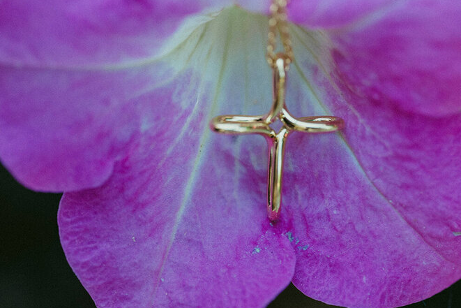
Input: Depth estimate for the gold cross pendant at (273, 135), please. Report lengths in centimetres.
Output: 11.6 cm.
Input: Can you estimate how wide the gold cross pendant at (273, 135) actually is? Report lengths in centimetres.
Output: 1.7 cm.
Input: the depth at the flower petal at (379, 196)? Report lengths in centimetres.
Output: 12.1 cm.
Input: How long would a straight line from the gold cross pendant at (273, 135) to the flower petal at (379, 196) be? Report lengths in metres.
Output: 0.017 m.
